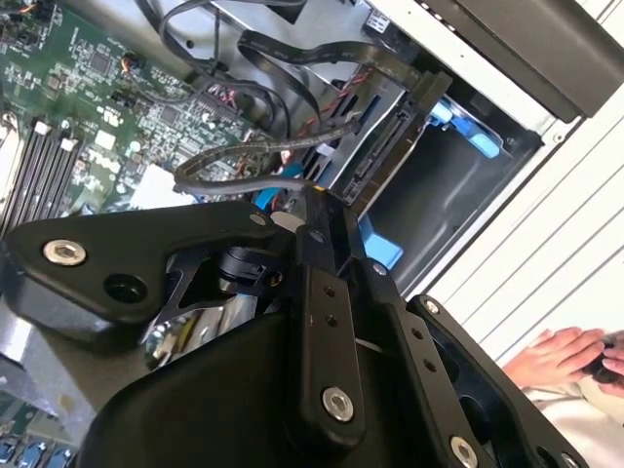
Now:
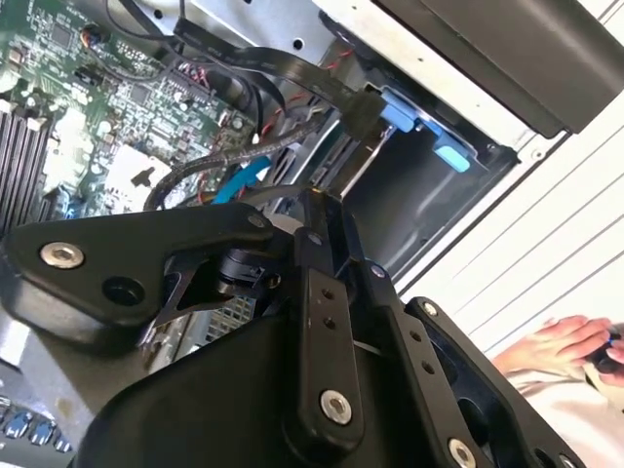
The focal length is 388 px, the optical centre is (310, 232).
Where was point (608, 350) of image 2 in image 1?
[604, 361]
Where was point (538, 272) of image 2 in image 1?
[538, 278]
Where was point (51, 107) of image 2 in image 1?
[83, 129]
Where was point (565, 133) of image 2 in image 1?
[580, 117]
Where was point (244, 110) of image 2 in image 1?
[267, 129]
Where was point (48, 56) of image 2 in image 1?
[85, 82]
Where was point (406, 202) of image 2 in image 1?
[430, 199]
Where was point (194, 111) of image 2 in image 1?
[220, 131]
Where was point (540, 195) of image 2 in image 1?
[536, 203]
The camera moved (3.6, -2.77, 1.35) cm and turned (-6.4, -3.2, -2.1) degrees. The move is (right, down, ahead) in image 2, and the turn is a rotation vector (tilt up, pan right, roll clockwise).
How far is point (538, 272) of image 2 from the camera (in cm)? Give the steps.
In image 1: (538, 278)
Lens distortion: small
Corrected for the turn = (538, 278) rotated by (6.4, 3.2, 2.1) degrees = (565, 244)
Shift in y = 244 - 272 = -28 px
Pixels from centre = 244 - 232 = 12 px
Depth = (focal length · move down - pixels from centre · move ahead) / shift = (388 · (-2.77) - 12 · 1.35) / (-28) = (-1074.76 - 16.2) / (-28) = -1090.96 / (-28) = 39.0 cm
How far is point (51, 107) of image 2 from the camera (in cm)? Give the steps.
In image 1: (83, 129)
Lens distortion: small
Corrected for the turn = (83, 129) rotated by (6.4, 3.2, 2.1) degrees = (108, 77)
Shift in x = 108 - 51 = 57 px
Pixels from centre = 108 - 310 = -202 px
Depth = (focal length · move right - pixels from centre · move ahead) / shift = (388 · 3.6 - (-202) · 1.35) / 57 = (1396.8 - (-272.7)) / 57 = 1669.5 / 57 = 29.3 cm
